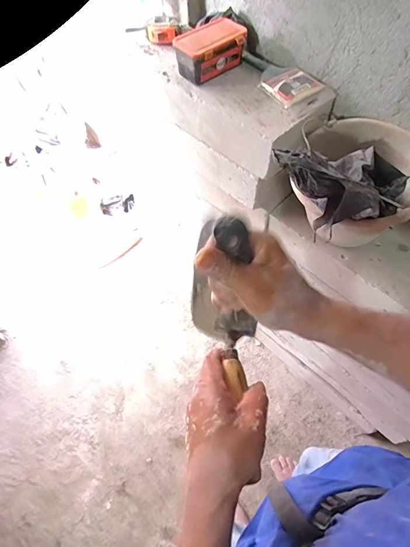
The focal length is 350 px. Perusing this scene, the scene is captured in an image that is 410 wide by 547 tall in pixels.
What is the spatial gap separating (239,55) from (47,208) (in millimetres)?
1191

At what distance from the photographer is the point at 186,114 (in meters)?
0.771

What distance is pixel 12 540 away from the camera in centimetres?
109.5

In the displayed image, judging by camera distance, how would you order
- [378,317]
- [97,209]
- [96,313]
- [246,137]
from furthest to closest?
[97,209]
[96,313]
[246,137]
[378,317]

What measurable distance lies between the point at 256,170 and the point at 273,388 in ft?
2.807

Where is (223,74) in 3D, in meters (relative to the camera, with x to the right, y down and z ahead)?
(0.040, -0.419, 0.744)

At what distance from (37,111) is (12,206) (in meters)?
0.699

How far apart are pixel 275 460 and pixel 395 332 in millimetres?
1020

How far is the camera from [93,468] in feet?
3.888

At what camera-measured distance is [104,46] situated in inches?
74.49

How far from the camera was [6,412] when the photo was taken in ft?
4.244

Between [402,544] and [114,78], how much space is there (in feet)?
7.473

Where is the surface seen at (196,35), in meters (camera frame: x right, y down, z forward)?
(-0.017, -0.465, 0.690)

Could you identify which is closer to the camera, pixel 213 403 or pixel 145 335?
pixel 213 403

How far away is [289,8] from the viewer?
697 mm

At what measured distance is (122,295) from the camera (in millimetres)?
1501

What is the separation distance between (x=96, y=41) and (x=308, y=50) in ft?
5.160

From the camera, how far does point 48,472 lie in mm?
1187

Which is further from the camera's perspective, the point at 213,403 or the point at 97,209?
the point at 97,209

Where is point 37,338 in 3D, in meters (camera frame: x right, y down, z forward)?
(-0.680, 0.262, 1.436)

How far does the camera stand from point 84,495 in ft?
3.748

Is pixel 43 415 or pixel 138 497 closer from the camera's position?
pixel 138 497

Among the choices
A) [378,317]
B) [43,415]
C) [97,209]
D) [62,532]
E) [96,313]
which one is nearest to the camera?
[378,317]
